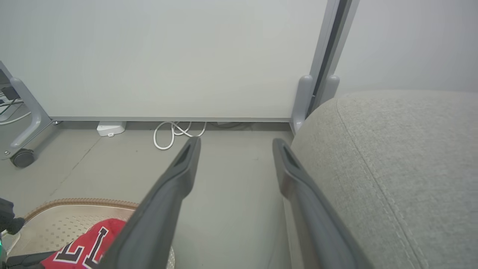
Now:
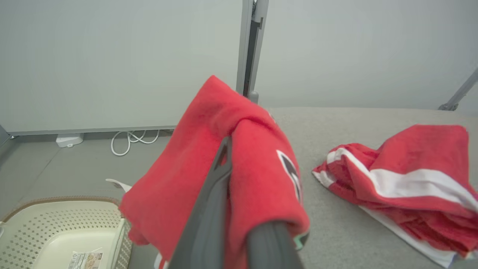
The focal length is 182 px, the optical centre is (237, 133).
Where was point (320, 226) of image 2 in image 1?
out of view
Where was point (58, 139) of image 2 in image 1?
[99, 127]
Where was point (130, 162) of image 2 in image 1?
[173, 158]
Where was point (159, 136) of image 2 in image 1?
[206, 129]
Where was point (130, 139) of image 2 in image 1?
[174, 132]
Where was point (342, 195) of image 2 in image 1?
out of view
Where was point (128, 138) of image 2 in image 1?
[172, 129]
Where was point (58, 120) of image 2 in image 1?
[99, 105]
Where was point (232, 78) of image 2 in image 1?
[306, 56]
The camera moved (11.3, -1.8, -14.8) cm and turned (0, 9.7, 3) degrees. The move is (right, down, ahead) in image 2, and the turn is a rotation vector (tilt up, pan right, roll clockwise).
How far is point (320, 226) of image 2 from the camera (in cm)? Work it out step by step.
In image 1: out of view, so can't triangulate
Depth: about 22.9 cm
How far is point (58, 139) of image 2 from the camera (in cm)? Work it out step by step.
In image 1: (99, 127)
Lens distortion: too large to triangulate
Depth: about 73.6 cm
